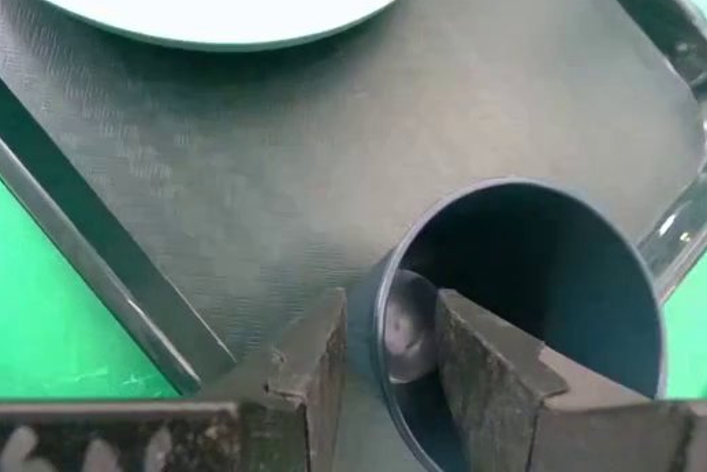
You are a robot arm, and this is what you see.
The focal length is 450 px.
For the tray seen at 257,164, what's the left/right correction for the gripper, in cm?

Left 5.8 cm

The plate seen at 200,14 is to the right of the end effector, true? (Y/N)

N

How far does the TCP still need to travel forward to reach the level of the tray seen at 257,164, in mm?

123 mm

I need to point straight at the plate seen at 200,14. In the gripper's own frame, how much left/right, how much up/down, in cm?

Left 7.9 cm; up 7.9 cm

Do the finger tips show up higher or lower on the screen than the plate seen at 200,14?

Lower

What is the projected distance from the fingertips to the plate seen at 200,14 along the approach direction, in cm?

12.3 cm

